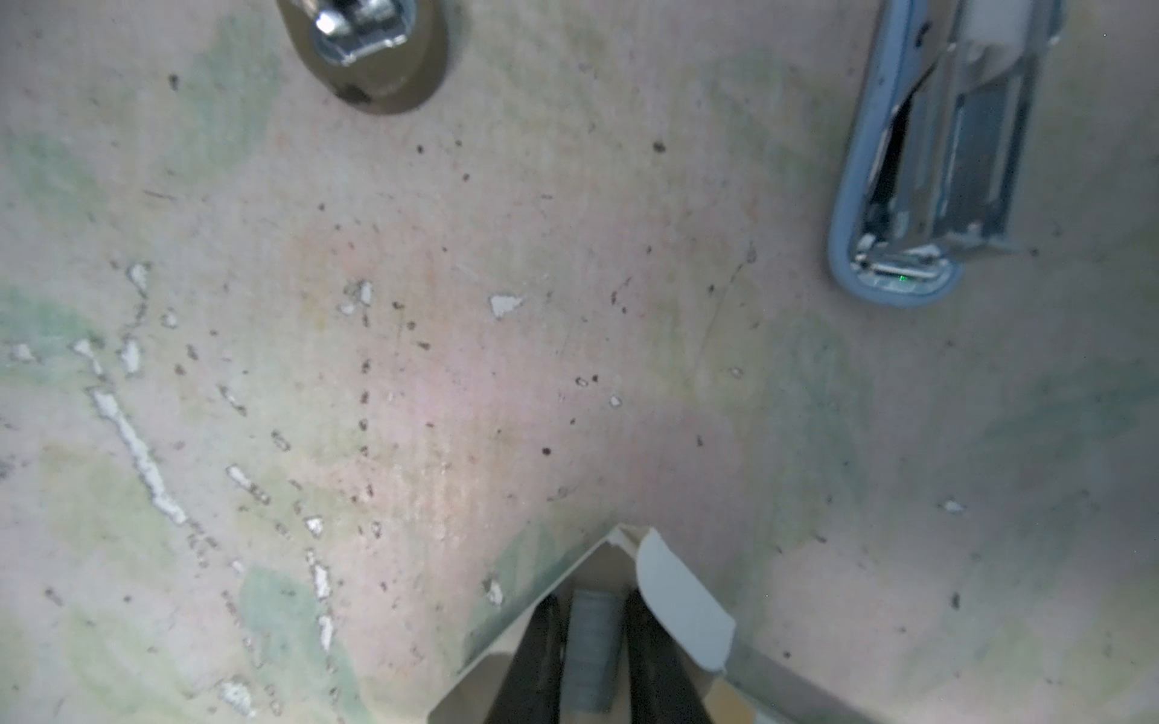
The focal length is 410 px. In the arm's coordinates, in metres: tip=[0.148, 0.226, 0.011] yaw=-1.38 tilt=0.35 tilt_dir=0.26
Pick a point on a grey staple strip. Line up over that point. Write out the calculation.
Grey staple strip: pixel (593, 665)
Going straight down, the gripper lands at: (584, 612)
Offset right in the picture ≈ 0.002 m
Offset up in the picture ≈ -0.004 m
Picture right, in the arm's axes = (cos(yaw), sin(yaw)) = (cos(-1.38), sin(-1.38)) = (0.190, -0.982)
Picture up, in the arm's axes = (-sin(yaw), cos(yaw)) = (0.982, 0.190)
Move = offset right × picture right + offset up × picture up = 0.002 × (0.190, -0.982) + (-0.004) × (0.982, 0.190) = (-0.004, -0.003) m
New position = tip + move = (0.148, 0.226) + (-0.004, -0.003) = (0.144, 0.223) m
Distance to move = √((-0.004)² + (-0.003)²) = 0.005 m
Lined up before the move (within 0.02 m)? 0.005 < 0.02, so yes
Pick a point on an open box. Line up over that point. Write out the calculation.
Open box: pixel (683, 601)
Going straight down, the gripper lands at: (584, 612)
Offset right in the picture ≈ 0.022 m
Offset up in the picture ≈ 0.005 m
Picture right, in the arm's axes = (cos(yaw), sin(yaw)) = (cos(-1.38), sin(-1.38)) = (0.190, -0.982)
Picture up, in the arm's axes = (-sin(yaw), cos(yaw)) = (0.982, 0.190)
Move = offset right × picture right + offset up × picture up = 0.022 × (0.190, -0.982) + 0.005 × (0.982, 0.190) = (0.009, -0.021) m
New position = tip + move = (0.148, 0.226) + (0.009, -0.021) = (0.157, 0.205) m
Distance to move = √(0.009² + (-0.021)²) = 0.023 m
Lined up before the move (within 0.02 m)? 0.023 ≥ 0.02, so no
